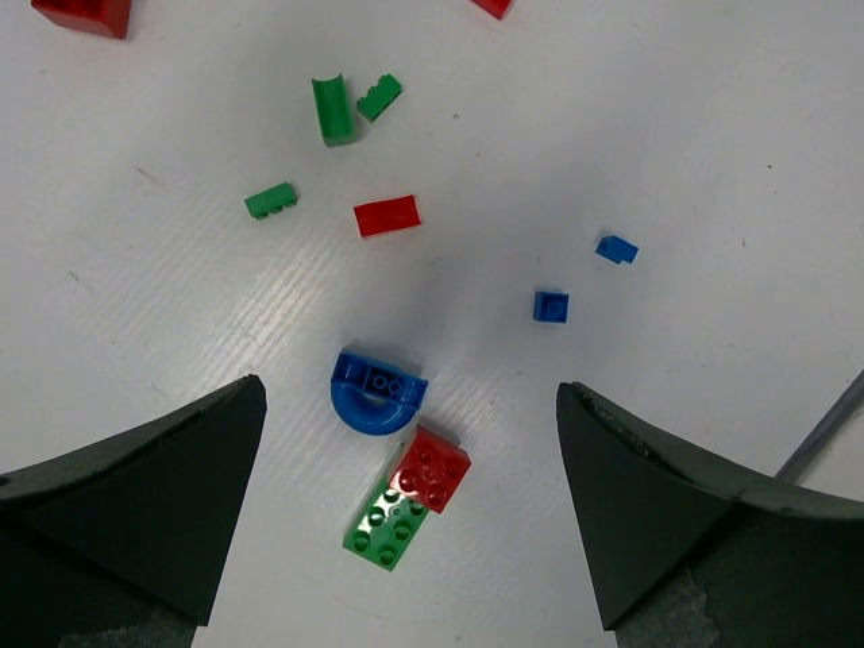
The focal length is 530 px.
Query: If a push sent the small blue brick seen at (613, 249) sliding away from the green brick seen at (385, 525), which direction would it head from the camera's viewpoint, right or left?
Result: right
Query: Suppose the small blue brick seen at (613, 249) and the green brick seen at (385, 525) switched positions. On which side of the small blue brick seen at (613, 249) would the green brick seen at (385, 525) then be, left or right?
Result: right
Query: Trimming the image from the top edge downward, which of the small blue brick seen at (613, 249) or the green brick seen at (385, 525) stays visible longer?
Result: the green brick
